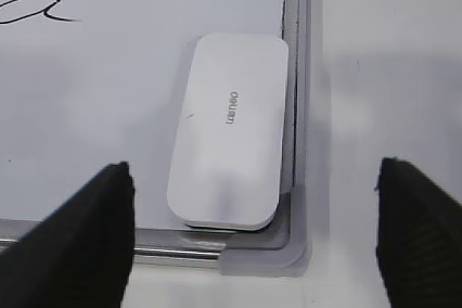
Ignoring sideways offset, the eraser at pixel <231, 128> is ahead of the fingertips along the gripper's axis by 17.2 cm.
